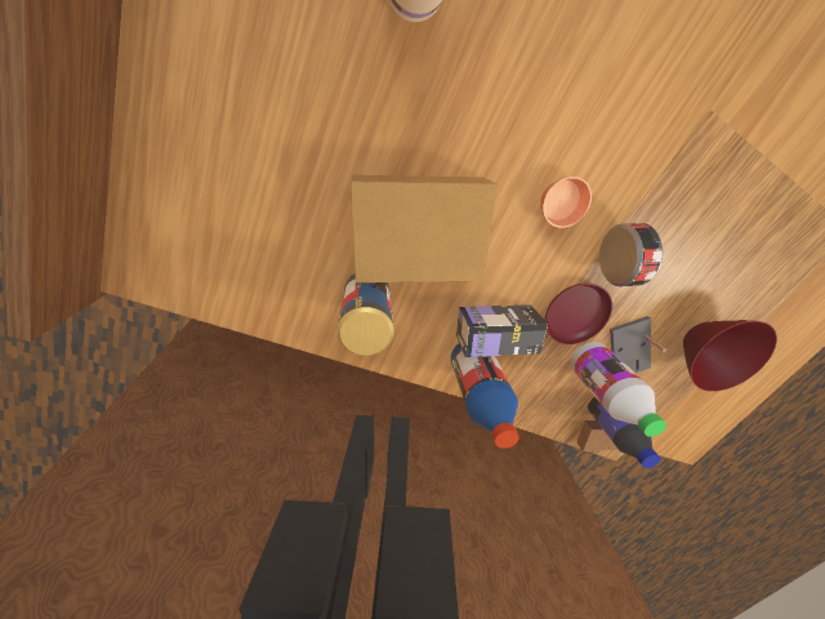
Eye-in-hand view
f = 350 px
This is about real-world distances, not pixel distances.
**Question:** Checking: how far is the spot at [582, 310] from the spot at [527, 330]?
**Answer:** 12.7 cm

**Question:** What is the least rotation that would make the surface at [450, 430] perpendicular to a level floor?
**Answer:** 0 degrees

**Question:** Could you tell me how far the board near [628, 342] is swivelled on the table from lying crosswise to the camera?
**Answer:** 71 degrees

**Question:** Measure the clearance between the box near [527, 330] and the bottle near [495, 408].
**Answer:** 0.7 cm

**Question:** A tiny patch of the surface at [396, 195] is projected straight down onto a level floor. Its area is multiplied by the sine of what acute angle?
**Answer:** 90 degrees

